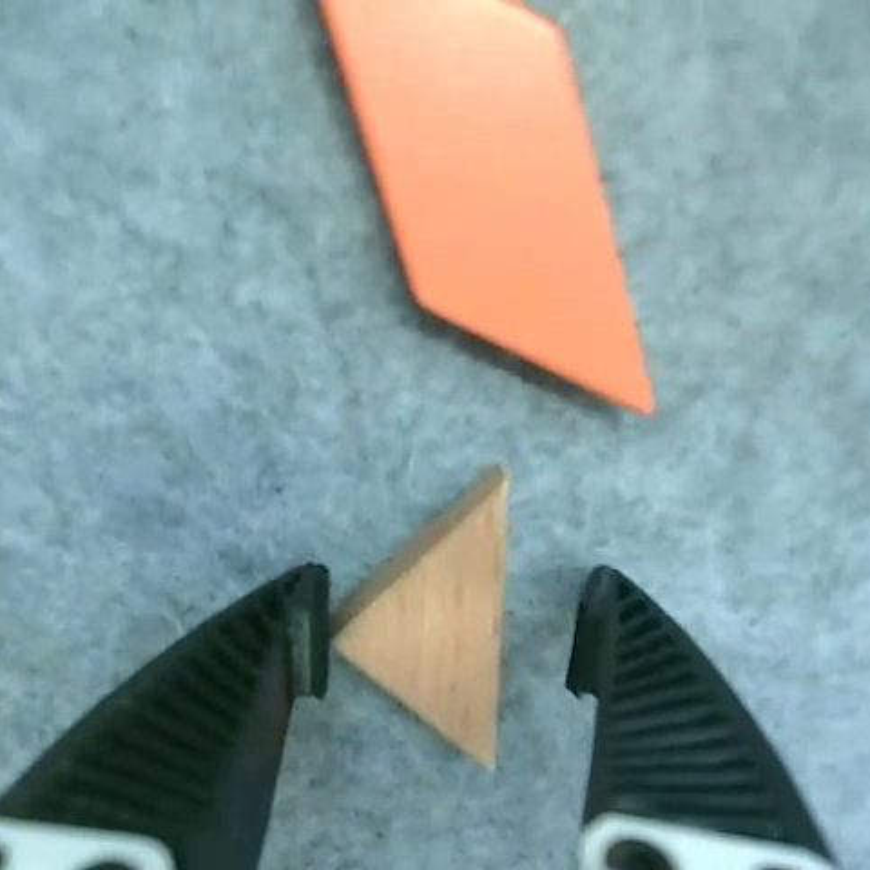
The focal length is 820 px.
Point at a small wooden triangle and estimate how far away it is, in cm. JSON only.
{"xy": [450, 642], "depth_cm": 11.7}
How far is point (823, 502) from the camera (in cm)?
12.1
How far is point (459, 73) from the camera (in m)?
0.095
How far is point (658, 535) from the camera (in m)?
0.122
